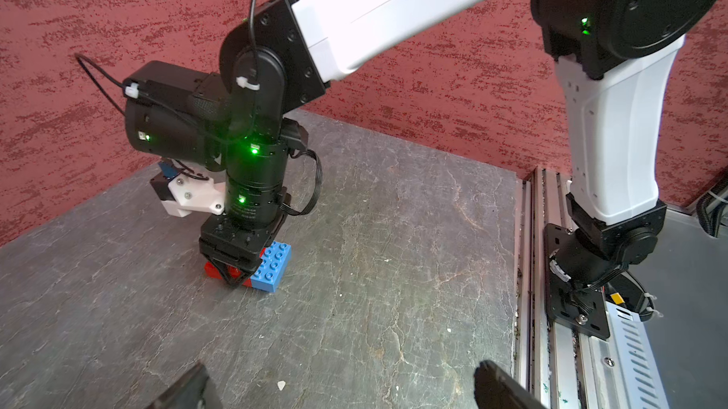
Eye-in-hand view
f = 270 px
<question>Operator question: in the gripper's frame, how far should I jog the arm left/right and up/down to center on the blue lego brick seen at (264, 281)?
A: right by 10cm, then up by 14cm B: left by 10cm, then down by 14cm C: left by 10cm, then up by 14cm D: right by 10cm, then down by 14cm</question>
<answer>B</answer>
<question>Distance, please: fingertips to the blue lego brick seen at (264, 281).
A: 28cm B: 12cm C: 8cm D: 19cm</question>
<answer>A</answer>
